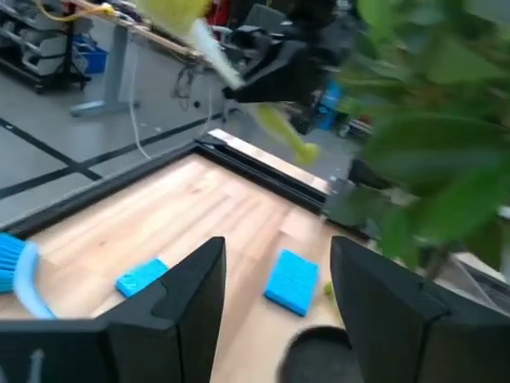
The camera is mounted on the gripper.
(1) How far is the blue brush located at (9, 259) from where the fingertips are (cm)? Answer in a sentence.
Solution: It's 35.7 centimetres.
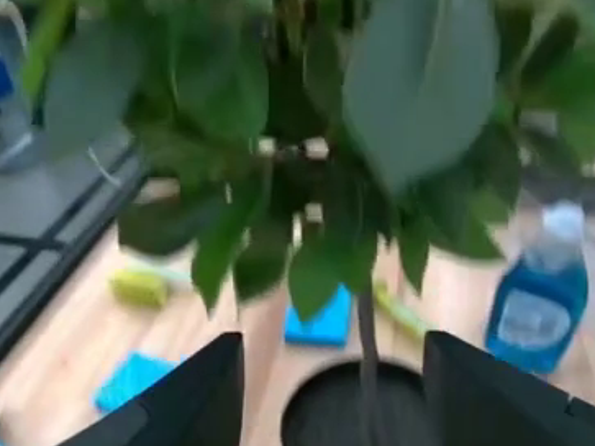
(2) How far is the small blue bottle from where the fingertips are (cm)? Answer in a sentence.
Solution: It's 39.1 centimetres.
